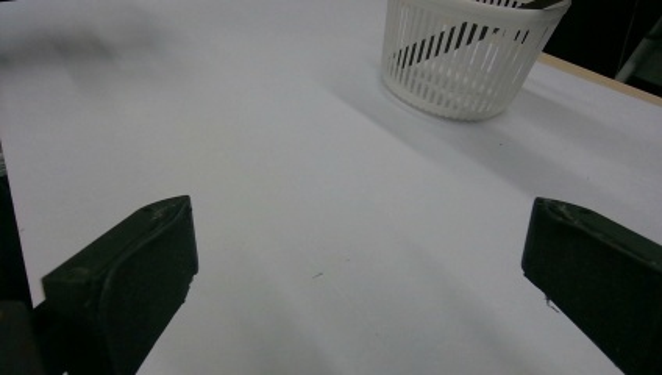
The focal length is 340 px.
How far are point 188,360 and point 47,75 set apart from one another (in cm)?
31.3

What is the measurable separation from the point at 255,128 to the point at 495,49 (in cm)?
19.2

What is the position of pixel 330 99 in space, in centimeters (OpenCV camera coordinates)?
(0.0, -8.0, 30.9)

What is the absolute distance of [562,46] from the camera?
62.48 inches

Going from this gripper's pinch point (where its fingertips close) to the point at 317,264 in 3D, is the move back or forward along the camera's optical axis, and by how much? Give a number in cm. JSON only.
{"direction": "forward", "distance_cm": 7.2}

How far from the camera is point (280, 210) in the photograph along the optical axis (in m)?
0.21

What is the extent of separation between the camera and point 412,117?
29.6 cm

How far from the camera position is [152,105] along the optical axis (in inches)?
11.22

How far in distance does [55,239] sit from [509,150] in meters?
0.31

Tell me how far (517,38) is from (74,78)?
0.38m

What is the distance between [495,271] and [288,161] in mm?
150

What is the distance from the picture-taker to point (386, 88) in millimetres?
331

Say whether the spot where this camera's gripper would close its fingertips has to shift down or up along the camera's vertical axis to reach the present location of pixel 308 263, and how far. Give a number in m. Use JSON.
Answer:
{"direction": "down", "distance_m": 0.035}

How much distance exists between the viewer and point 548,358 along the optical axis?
6.15 inches

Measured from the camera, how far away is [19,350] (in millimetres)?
45

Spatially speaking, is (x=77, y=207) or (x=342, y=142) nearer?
(x=77, y=207)

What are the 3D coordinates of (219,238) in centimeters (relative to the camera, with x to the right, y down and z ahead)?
(-6.3, 2.9, 19.3)

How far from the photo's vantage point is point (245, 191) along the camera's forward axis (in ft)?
0.72

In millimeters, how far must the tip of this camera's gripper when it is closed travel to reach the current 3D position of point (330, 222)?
96

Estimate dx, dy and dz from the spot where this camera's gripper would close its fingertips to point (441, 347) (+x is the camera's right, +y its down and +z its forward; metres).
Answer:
(0.043, 0.068, 0.045)

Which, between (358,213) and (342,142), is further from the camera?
(342,142)

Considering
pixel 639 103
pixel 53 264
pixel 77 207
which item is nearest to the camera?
pixel 53 264

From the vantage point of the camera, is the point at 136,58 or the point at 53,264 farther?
the point at 136,58

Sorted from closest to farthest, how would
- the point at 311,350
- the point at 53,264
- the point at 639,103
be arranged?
the point at 311,350 < the point at 53,264 < the point at 639,103

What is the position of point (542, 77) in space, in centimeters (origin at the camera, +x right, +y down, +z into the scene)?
(23.1, -11.9, 36.7)

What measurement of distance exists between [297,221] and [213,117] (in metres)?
0.13

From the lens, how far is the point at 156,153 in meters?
0.24
